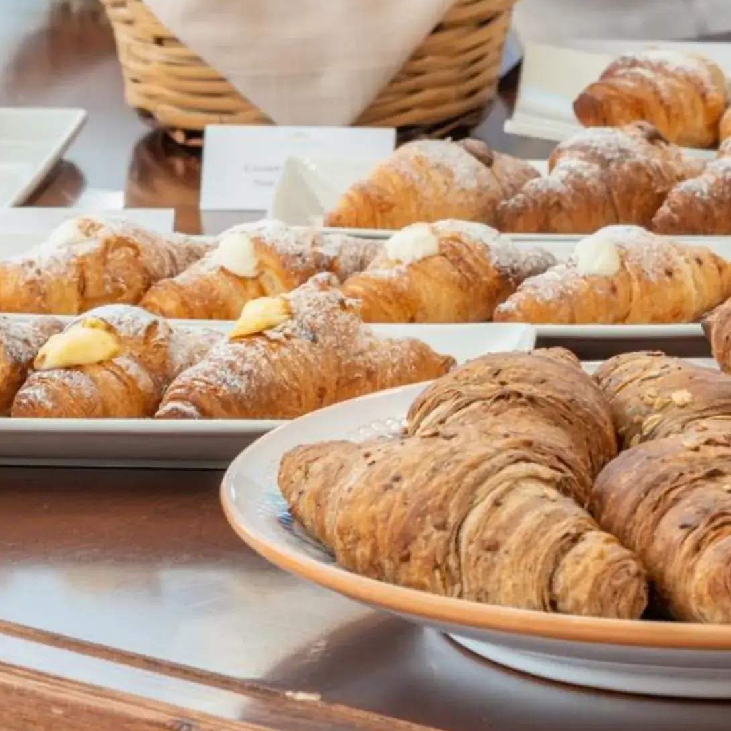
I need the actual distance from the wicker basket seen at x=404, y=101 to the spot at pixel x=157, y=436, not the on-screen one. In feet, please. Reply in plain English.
The distance of the wicker basket seen at x=404, y=101 from the spot at pixel x=157, y=436 is about 1.4 feet.
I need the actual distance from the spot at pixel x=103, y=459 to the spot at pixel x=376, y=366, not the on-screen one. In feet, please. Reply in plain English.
The distance of the spot at pixel x=103, y=459 from the spot at pixel x=376, y=366 is about 0.3 feet.
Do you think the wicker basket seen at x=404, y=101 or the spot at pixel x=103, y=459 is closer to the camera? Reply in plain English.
From the camera's viewpoint, the closer of the wicker basket seen at x=404, y=101 and the spot at pixel x=103, y=459 is the spot at pixel x=103, y=459.
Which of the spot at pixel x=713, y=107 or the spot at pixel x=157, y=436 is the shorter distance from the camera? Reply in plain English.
Out of the spot at pixel x=713, y=107 and the spot at pixel x=157, y=436, closest to the camera is the spot at pixel x=157, y=436.
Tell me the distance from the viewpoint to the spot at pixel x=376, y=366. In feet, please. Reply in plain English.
The spot at pixel x=376, y=366 sits 4.3 feet from the camera.
